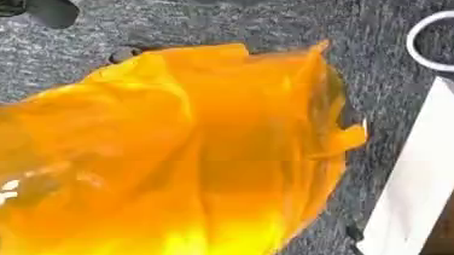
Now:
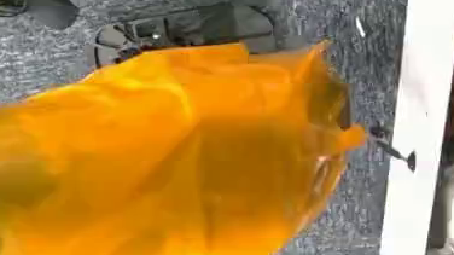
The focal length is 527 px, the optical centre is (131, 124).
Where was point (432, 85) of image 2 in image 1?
[420, 213]
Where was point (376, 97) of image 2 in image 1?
[358, 194]
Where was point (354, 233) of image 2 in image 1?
out of view
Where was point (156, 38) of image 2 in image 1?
hidden
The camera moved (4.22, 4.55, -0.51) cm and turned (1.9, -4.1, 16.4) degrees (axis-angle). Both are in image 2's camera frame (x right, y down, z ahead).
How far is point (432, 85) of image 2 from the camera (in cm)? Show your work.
Same point in image 1: (420, 213)
Lens distortion: small
Corrected for the turn = (420, 213) rotated by (-1.9, 4.1, -16.4) degrees = (489, 140)
Disparity in x = 489 - 432 = 57 px
Pixels from centre = 489 - 131 = 358 px
Depth = (focal length · move right - pixels from centre · move ahead) / disparity = (527 · 4.22 - 358 · (-0.51)) / 57 = (2223.94 - (-182.58)) / 57 = 2406.52 / 57 = 42.2 cm
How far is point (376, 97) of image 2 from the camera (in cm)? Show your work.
Same point in image 1: (358, 194)
Lens distortion: small
Corrected for the turn = (358, 194) rotated by (-1.9, 4.1, -16.4) degrees = (418, 139)
Disparity in x = 418 - 376 = 42 px
Pixels from centre = 418 - 131 = 287 px
Depth = (focal length · move right - pixels from centre · move ahead) / disparity = (527 · 4.22 - 287 · (-0.51)) / 42 = (2223.94 - (-146.37)) / 42 = 2370.31 / 42 = 56.4 cm
